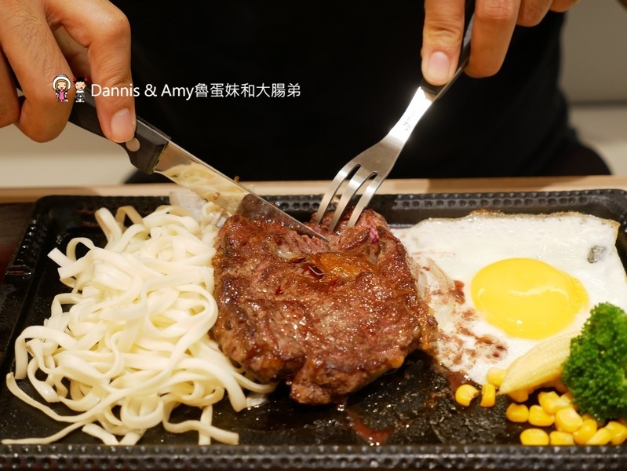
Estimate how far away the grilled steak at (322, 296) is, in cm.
47.9
